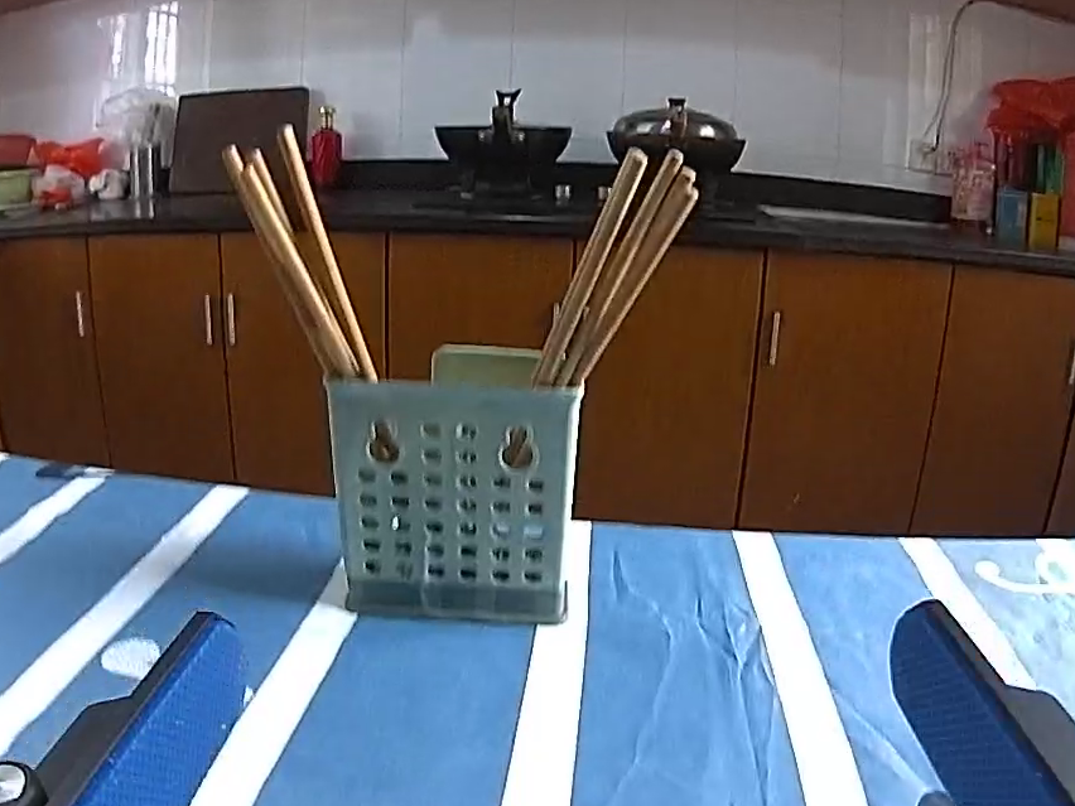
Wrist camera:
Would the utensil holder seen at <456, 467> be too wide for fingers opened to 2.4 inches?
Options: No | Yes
Yes
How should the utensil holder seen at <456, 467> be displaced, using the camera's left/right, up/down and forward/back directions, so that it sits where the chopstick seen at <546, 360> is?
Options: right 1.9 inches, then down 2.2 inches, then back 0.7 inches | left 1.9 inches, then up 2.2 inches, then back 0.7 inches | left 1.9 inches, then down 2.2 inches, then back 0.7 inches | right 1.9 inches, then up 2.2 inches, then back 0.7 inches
right 1.9 inches, then up 2.2 inches, then back 0.7 inches
